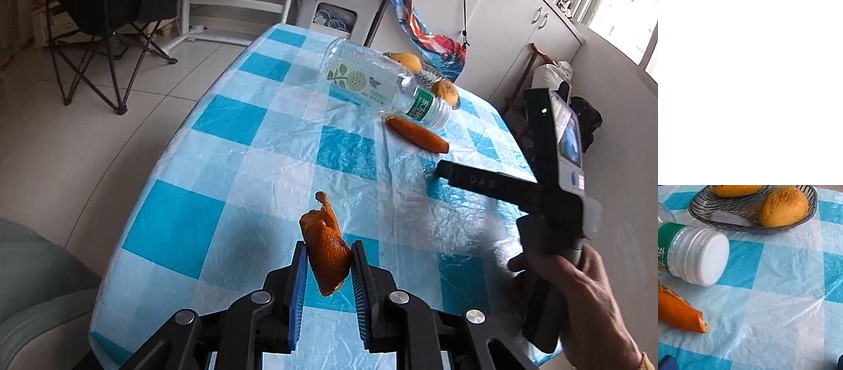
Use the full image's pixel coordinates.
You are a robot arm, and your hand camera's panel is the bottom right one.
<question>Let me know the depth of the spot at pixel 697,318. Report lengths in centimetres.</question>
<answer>10.8 cm</answer>
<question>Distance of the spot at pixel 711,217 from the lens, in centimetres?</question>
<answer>21.0 cm</answer>
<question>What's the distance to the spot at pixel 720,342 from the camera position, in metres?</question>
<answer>0.115 m</answer>
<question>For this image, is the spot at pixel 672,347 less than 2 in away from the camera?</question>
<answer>No</answer>
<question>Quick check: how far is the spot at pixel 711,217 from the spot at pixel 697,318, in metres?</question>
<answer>0.138 m</answer>
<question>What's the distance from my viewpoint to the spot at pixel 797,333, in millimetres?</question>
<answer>116 mm</answer>
